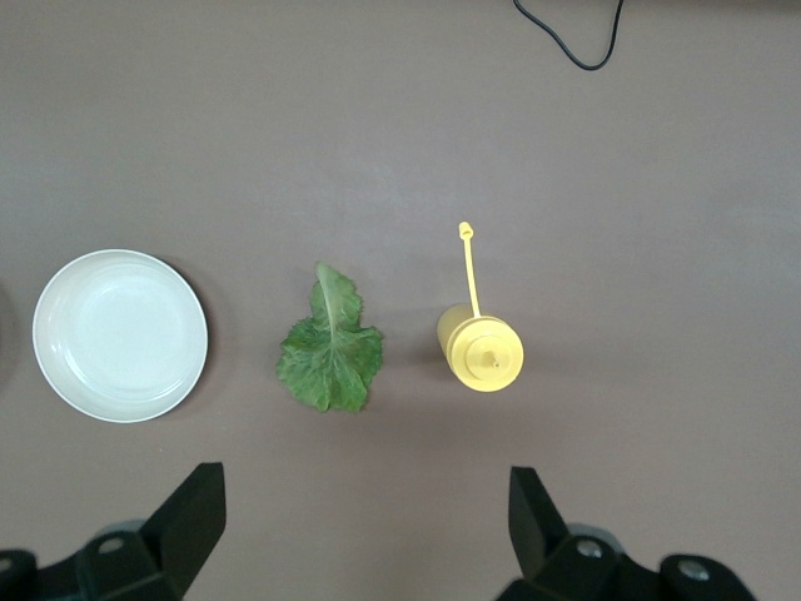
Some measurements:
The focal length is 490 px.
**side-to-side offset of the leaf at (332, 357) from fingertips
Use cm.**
left 6.7

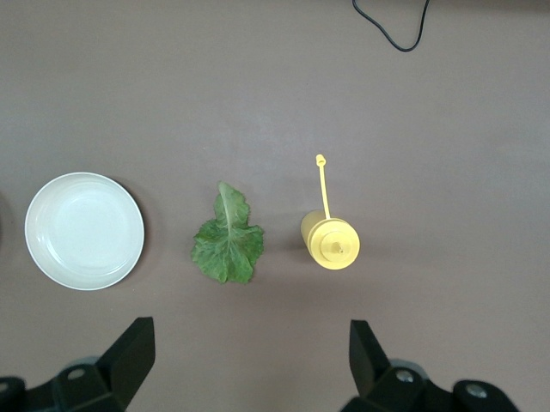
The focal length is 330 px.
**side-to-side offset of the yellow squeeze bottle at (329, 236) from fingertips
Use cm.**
right 7.6

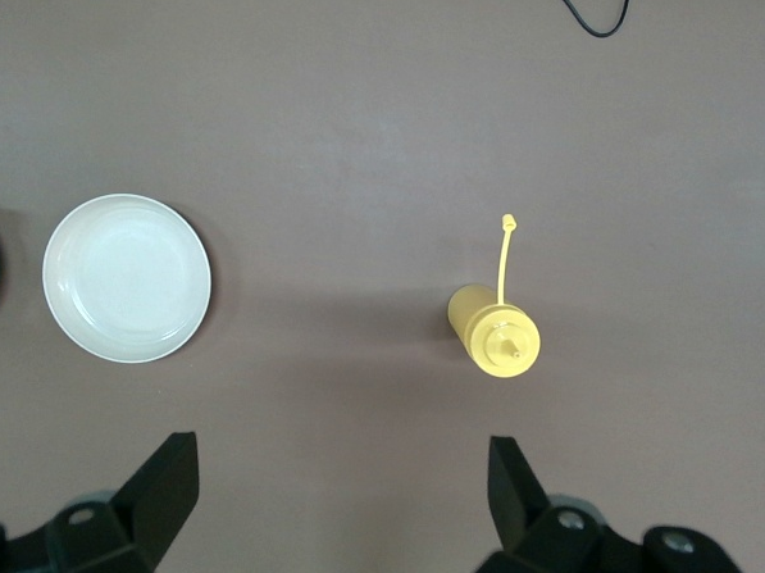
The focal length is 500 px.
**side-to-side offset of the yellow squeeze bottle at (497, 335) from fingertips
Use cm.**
right 11.4

